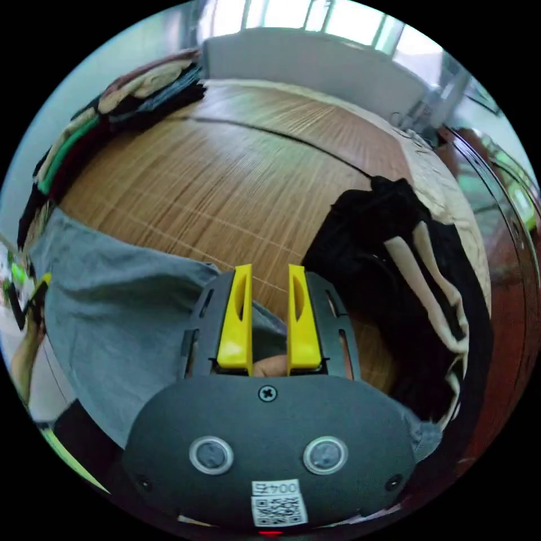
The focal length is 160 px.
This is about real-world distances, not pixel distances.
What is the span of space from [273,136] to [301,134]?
0.089 metres

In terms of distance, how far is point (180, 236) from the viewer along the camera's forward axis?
213 millimetres

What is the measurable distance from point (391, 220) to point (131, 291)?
0.389m

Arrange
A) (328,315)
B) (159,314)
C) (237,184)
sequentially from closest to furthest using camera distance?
1. (328,315)
2. (159,314)
3. (237,184)

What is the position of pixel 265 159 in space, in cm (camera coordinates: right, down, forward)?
(-1.6, -25.4, 29.3)

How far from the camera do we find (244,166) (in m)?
0.280

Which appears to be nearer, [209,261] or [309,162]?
[209,261]

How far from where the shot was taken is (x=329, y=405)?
0.040 meters

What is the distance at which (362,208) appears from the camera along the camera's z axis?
227 millimetres

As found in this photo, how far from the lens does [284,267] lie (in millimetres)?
216

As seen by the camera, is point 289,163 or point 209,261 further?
point 289,163

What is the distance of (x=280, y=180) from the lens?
0.902 feet

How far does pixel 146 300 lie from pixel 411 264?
0.372m

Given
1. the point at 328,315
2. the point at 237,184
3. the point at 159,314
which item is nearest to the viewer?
the point at 328,315

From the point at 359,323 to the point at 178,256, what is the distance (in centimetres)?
27.8

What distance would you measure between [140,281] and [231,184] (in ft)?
0.725

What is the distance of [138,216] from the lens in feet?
0.723

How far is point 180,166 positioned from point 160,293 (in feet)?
0.954

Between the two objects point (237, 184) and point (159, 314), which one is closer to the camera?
point (159, 314)

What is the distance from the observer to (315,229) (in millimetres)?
241

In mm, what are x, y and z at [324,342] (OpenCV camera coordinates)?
(24, 30, 66)

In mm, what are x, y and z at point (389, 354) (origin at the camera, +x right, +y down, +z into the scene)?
(186, 126, 193)

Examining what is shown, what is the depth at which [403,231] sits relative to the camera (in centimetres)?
18.5
